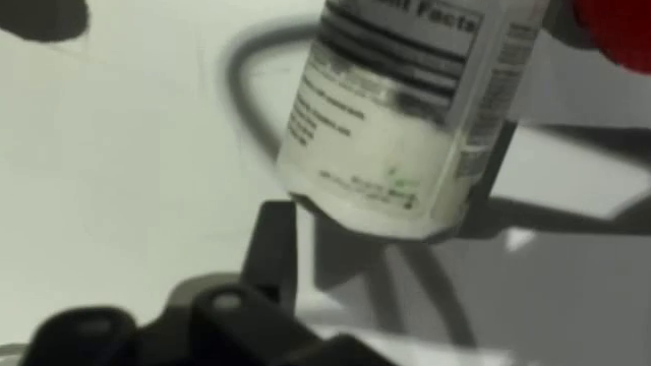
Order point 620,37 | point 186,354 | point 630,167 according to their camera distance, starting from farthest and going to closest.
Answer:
point 630,167
point 620,37
point 186,354

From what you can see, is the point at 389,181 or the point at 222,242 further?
the point at 222,242

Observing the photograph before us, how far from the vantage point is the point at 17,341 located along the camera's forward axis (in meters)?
0.241

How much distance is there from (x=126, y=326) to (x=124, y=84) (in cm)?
10.9

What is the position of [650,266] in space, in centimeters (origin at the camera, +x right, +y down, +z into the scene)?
(8.6, 2.2, 19.6)

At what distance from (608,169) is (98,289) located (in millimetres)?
150

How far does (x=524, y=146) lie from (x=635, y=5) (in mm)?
58

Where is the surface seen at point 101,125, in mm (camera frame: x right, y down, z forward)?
(-63, -16, 211)

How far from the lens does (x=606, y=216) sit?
0.636 ft

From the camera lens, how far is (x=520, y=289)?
0.205 m

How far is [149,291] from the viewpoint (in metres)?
0.226

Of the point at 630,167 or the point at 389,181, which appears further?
the point at 630,167

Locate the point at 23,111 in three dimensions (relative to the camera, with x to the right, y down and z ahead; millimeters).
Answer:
(-85, -21, 214)

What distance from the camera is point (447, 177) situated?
15.7cm

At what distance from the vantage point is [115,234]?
0.728ft

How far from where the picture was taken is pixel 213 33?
0.646 ft

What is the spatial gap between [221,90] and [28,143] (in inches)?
2.37

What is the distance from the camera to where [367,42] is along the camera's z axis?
14.5 cm

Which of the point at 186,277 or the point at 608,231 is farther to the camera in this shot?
the point at 186,277

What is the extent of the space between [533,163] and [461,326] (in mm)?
52

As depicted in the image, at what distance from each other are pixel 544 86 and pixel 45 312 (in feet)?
0.531

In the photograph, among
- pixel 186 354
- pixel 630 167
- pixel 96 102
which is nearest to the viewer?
pixel 186 354

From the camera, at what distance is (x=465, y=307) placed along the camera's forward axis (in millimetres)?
210
